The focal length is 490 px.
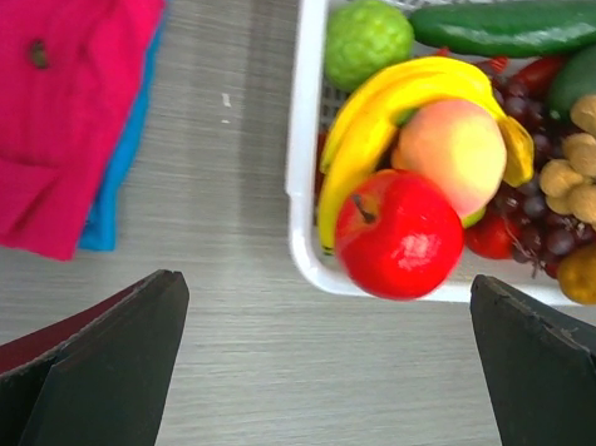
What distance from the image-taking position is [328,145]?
1.106 feet

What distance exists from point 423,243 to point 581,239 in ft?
0.538

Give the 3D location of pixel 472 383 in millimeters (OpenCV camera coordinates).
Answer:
(170, 157, 465)

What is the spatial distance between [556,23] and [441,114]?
160 mm

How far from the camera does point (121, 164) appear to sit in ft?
1.195

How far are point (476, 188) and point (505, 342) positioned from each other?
0.205 meters

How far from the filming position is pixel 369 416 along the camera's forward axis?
434 millimetres

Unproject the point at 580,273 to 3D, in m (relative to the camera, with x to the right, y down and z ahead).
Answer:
(0.205, 0.037, 0.340)

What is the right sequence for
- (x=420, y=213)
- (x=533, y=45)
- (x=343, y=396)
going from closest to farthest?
(x=420, y=213) < (x=533, y=45) < (x=343, y=396)

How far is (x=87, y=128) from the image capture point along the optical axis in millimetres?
350

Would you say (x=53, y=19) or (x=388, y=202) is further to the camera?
(x=53, y=19)

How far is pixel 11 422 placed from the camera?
0.072 m

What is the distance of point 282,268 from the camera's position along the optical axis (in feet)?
1.361

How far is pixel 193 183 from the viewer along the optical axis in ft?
1.300

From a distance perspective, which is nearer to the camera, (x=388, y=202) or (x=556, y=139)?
(x=388, y=202)

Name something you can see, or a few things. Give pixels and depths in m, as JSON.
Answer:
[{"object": "white basket", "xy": [309, 107], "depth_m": 0.315}, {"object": "toy fruit", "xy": [456, 149], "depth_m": 0.298}]

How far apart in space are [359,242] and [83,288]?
0.218 metres

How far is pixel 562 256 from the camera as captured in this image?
1.178ft
